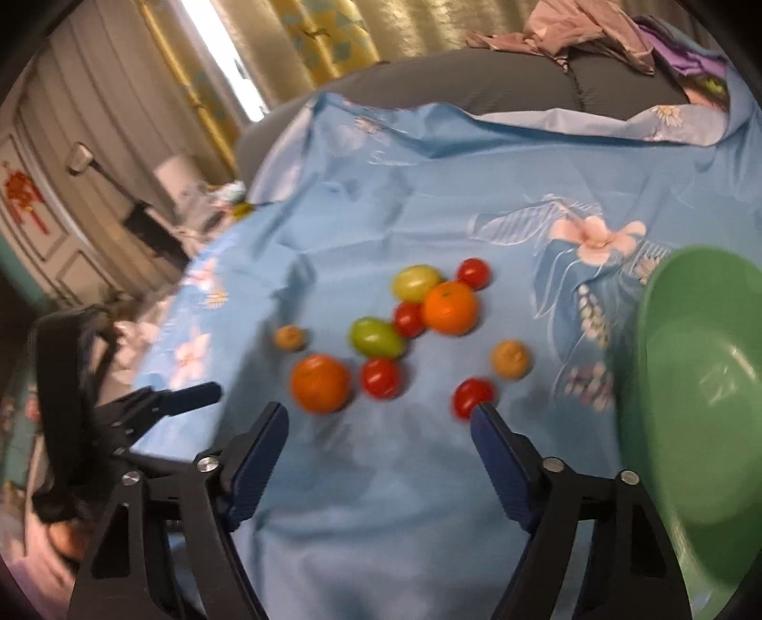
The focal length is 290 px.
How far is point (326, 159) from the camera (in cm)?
47.0
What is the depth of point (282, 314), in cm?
28.6
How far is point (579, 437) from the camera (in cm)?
12.4
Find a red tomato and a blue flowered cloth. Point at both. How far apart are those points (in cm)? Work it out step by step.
Red tomato: pixel (475, 390), depth ≈ 17.2 cm
Blue flowered cloth: pixel (379, 517), depth ≈ 15.4 cm
Gap across the image ≈ 9.7 cm
Depth gap = 17.2 - 15.4 = 1.8 cm
Distance = √(gap across the image² + depth gap²) = √(9.7² + 1.8²) = 9.9 cm
